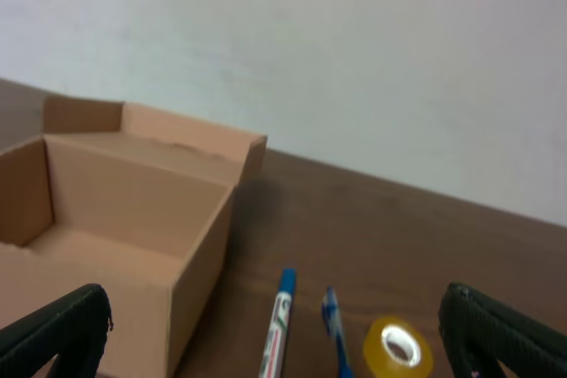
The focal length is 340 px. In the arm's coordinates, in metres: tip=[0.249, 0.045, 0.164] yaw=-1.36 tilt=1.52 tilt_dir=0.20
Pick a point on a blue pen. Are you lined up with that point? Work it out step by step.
Blue pen: at (335, 326)
Spot straight below the gripper: below the picture
Gap right in the picture ≈ 0.082 m
Gap up in the picture ≈ 0.142 m
Picture right, in the arm's axes = (cos(yaw), sin(yaw)) = (cos(-1.36), sin(-1.36)) = (0.209, -0.978)
Picture up, in the arm's axes = (-sin(yaw), cos(yaw)) = (0.978, 0.209)
Move = gap right · picture right + gap up · picture up = 0.082 · (0.209, -0.978) + 0.142 · (0.978, 0.209) = (0.156, -0.051) m
New position = tip + move = (0.249, 0.045) + (0.156, -0.051) = (0.405, -0.006) m
Distance to move = √(0.156² + (-0.051)²) = 0.164 m
Lined up (within 0.02 m)? 0.164 ≥ 0.02, so no
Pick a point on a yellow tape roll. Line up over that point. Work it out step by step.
Yellow tape roll: at (397, 347)
Spot straight below the gripper: below the picture
Gap right in the picture ≈ 0.136 m
Gap up in the picture ≈ 0.130 m
Picture right, in the arm's axes = (cos(yaw), sin(yaw)) = (cos(-1.36), sin(-1.36)) = (0.209, -0.978)
Picture up, in the arm's axes = (-sin(yaw), cos(yaw)) = (0.978, 0.209)
Move = gap right · picture right + gap up · picture up = 0.136 · (0.209, -0.978) + 0.130 · (0.978, 0.209) = (0.156, -0.106) m
New position = tip + move = (0.249, 0.045) + (0.156, -0.106) = (0.405, -0.061) m
Distance to move = √(0.156² + (-0.106)²) = 0.189 m
Already lined up (within 0.02 m)? 0.189 ≥ 0.02, so no
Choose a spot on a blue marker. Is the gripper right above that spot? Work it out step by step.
Blue marker: at (277, 326)
Spot straight below the gripper: below the picture
Gap right in the picture ≈ 0.029 m
Gap up in the picture ≈ 0.131 m
Picture right, in the arm's axes = (cos(yaw), sin(yaw)) = (cos(-1.36), sin(-1.36)) = (0.209, -0.978)
Picture up, in the arm's axes = (-sin(yaw), cos(yaw)) = (0.978, 0.209)
Move = gap right · picture right + gap up · picture up = 0.029 · (0.209, -0.978) + 0.131 · (0.978, 0.209) = (0.134, -0.001) m
New position = tip + move = (0.249, 0.045) + (0.134, -0.001) = (0.383, 0.044) m
Distance to move = √(0.134² + (-0.001)²) = 0.134 m
Lined up (within 0.02 m)? 0.134 ≥ 0.02, so no
